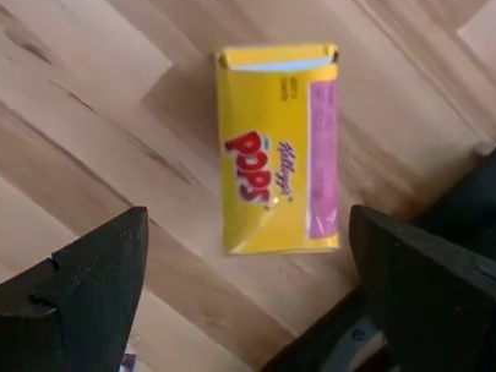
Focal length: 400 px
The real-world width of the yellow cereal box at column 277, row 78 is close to 3.8 cm.
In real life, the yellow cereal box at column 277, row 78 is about 7.0 cm long.
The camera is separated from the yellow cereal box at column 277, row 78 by 12.3 cm.
